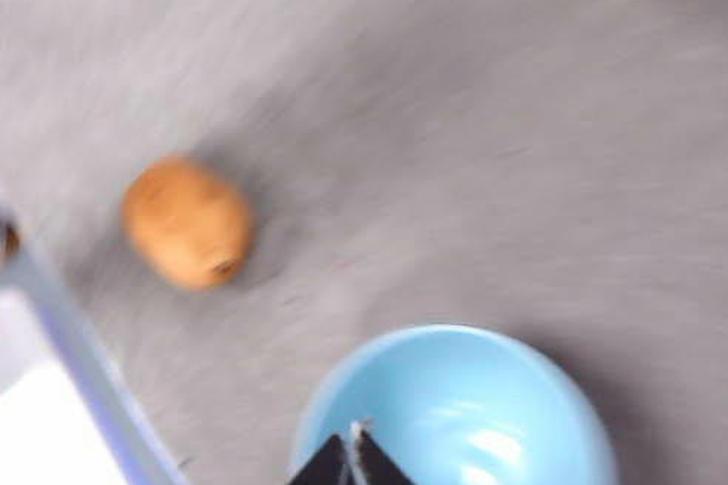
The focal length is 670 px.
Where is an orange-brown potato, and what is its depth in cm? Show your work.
Location: (187, 219)
Endpoints: (141, 175), (237, 271)
Apparent size = √((237 − 141)² + (271 − 175)²) = 136 px
Physical size ≈ 7.9 cm
Distance = focal length × physical size ÷ apparent size = 670 × 7.9 ÷ 136 = 38.9 cm
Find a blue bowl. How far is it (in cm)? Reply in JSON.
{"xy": [493, 432], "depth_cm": 31.3}
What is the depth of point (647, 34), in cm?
36.0
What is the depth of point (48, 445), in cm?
41.2
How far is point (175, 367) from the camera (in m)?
0.397
